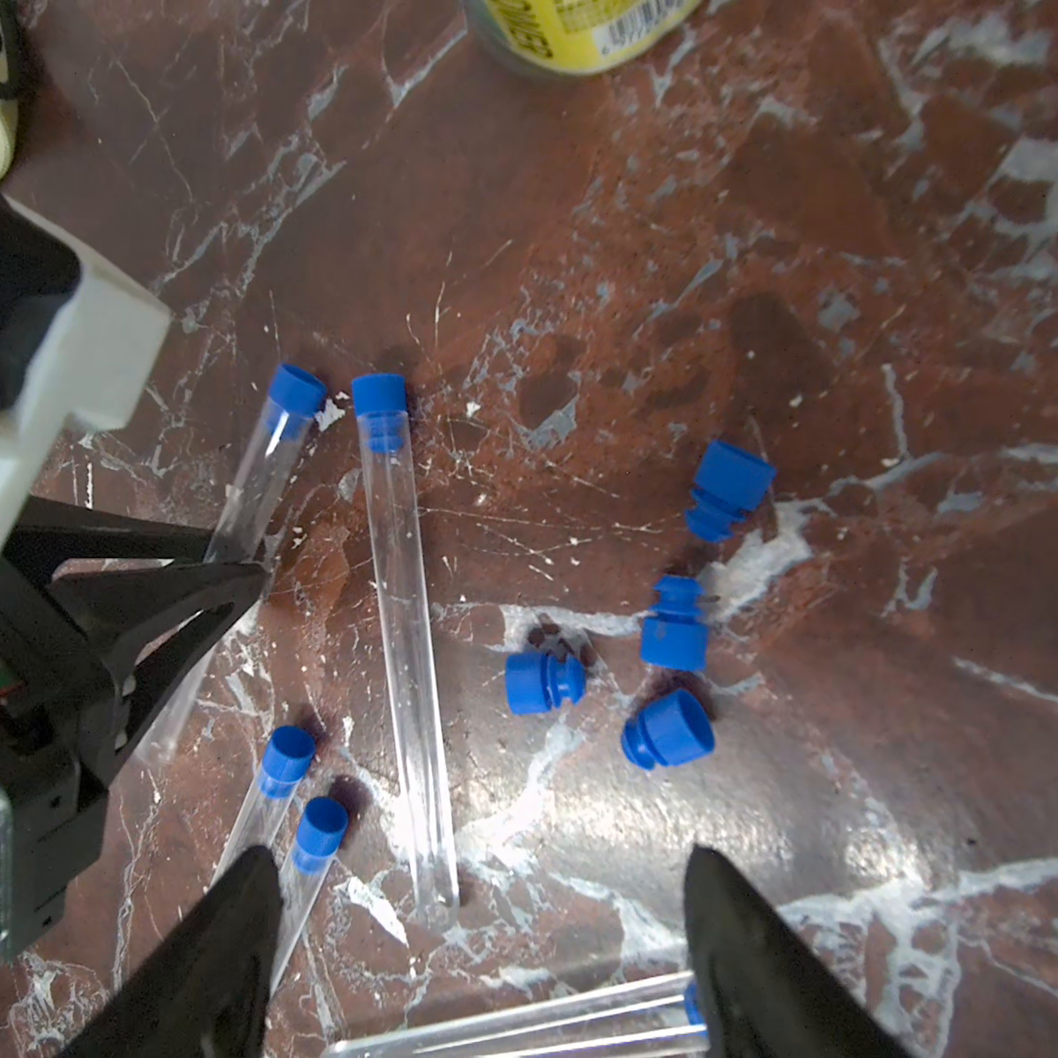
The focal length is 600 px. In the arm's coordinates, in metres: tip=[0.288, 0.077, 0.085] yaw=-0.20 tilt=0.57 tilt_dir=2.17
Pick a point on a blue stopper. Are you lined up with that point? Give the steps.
Blue stopper: at (669, 736)
Where the gripper would land: (598, 703)
Offset right in the image ~ 0.021 m
Offset up in the image ~ 0.000 m
Image right, in the arm's axes = (cos(yaw), sin(yaw)) = (cos(-0.20), sin(-0.20)) = (0.980, -0.199)
Image up, in the arm's axes = (-sin(yaw), cos(yaw)) = (0.199, 0.980)
Move = offset right * image right + offset up * image up = 0.021 * (0.980, -0.199) + 0.000 * (0.199, 0.980) = (0.021, -0.004) m
Goal = tip + move = (0.288, 0.077) + (0.021, -0.004) = (0.309, 0.073) m
Distance to move = sqrt(0.021**2 + (-0.004)**2) = 0.021 m
Lined up (within 0.02 m)? 0.021 >= 0.02, so no
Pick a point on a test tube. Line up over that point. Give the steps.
Test tube: at (382, 394)
Where the gripper would land: (598, 703)
Offset right in the image ~ -0.061 m
Offset up in the image ~ 0.081 m
Image right, in the arm's axes = (cos(yaw), sin(yaw)) = (cos(-0.20), sin(-0.20)) = (0.980, -0.199)
Image up, in the arm's axes = (-sin(yaw), cos(yaw)) = (0.199, 0.980)
Move = offset right * image right + offset up * image up = -0.061 * (0.980, -0.199) + 0.081 * (0.199, 0.980) = (-0.044, 0.092) m
Goal = tip + move = (0.288, 0.077) + (-0.044, 0.092) = (0.244, 0.169) m
Distance to move = sqrt((-0.044)**2 + 0.092**2) = 0.102 m
Lined up before moving (within 0.02 m)? 0.102 >= 0.02, so no
